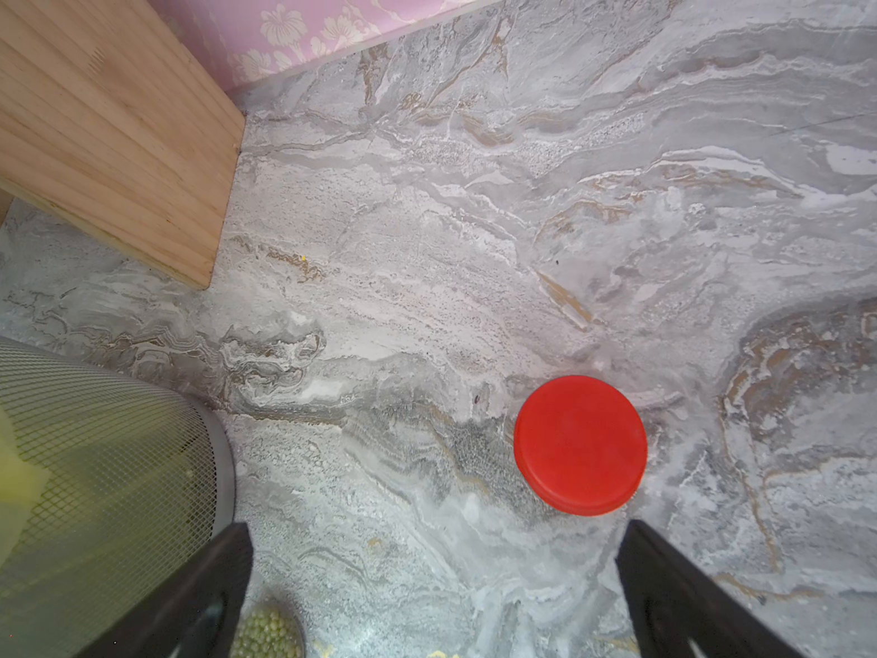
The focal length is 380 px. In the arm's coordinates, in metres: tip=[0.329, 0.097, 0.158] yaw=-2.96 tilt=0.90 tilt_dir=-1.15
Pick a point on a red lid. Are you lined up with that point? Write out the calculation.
Red lid: at (580, 435)
Where the gripper would land if lowered vertically: (501, 520)
Gap right in the picture ≈ 0.048 m
Gap up in the picture ≈ 0.040 m
Picture right, in the arm's axes = (cos(yaw), sin(yaw)) = (cos(-2.96), sin(-2.96)) = (-0.984, -0.181)
Picture up, in the arm's axes = (-sin(yaw), cos(yaw)) = (0.181, -0.984)
Move = gap right * picture right + gap up * picture up = 0.048 * (-0.984, -0.181) + 0.040 * (0.181, -0.984) = (-0.040, -0.048) m
Goal = tip + move = (0.329, 0.097) + (-0.040, -0.048) = (0.289, 0.049) m
Length of the move = sqrt((-0.040)^2 + (-0.048)^2) = 0.062 m
Lined up (within 0.02 m)? 0.062 >= 0.02, so no
